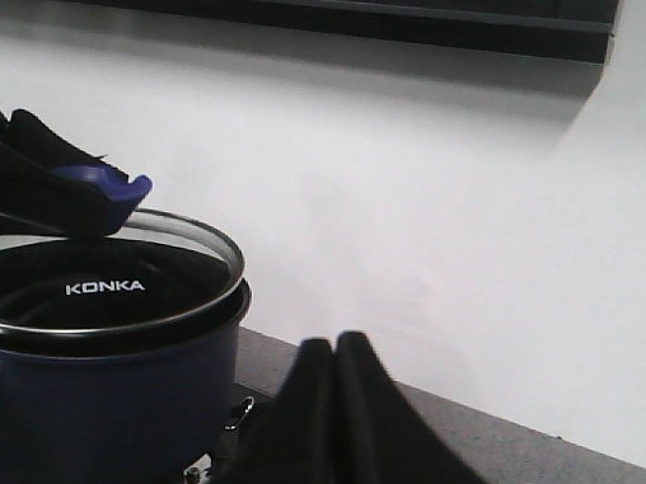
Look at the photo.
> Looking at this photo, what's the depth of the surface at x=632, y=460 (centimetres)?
Depth: 51.2 centimetres.
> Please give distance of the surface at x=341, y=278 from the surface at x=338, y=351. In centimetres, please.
That's roughly 49.8 centimetres.
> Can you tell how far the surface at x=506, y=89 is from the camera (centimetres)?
Its depth is about 49.0 centimetres.
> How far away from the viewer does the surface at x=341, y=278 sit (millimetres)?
Estimated at 603 millimetres.
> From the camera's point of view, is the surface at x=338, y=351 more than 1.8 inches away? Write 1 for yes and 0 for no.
1
